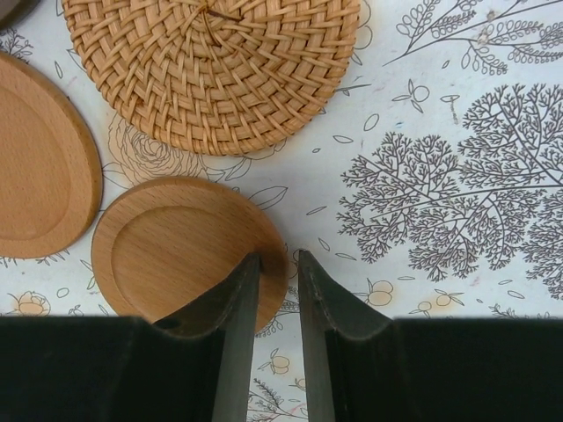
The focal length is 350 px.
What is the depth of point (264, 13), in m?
0.112
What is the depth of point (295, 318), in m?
0.173
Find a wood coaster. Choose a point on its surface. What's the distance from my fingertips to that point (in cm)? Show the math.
Where the fingertips would meet: at (278, 259), depth: about 14.9 cm
Wood coaster: at (172, 236), depth: about 15.0 cm
Ahead = object depth - fingertip depth = 15.0 - 14.9 = 0.1 cm
Right of the fingertips: about -4.6 cm
Down from the fingertips: about -1.0 cm
Straight-line distance = sqrt(ahead^2 + right^2 + down^2) = sqrt(0.1^2 + (-4.6)^2 + (-1.0)^2) = 4.7 cm
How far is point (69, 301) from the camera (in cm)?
17.6
